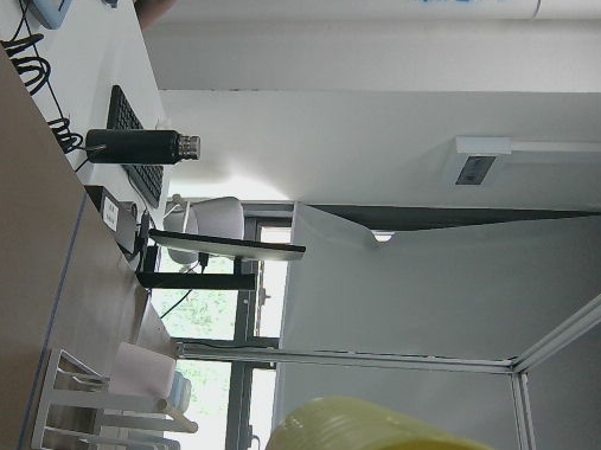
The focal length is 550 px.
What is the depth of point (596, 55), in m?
2.27
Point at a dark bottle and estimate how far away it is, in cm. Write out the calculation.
Location: (127, 147)
Edges: (142, 129), (142, 164)
Size in pixels = 164 - 129 = 35 px
Real size ≈ 6.8 cm
Depth = focal length * real size / size in pixels = 550 * 6.8 / 35 = 106.9 cm
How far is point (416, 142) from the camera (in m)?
2.59
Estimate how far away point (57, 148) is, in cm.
75.1
